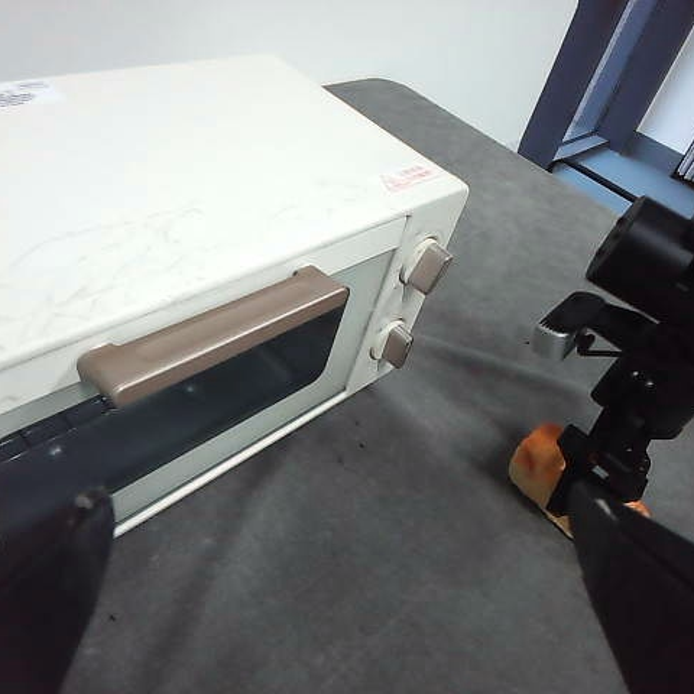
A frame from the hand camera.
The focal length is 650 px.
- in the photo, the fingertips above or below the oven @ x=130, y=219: below
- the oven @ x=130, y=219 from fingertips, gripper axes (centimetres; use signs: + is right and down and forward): (-10.6, -1.7, 22.1)
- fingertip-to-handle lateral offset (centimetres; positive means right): -6.2
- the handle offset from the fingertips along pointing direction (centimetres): 17.6
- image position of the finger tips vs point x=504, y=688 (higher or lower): higher
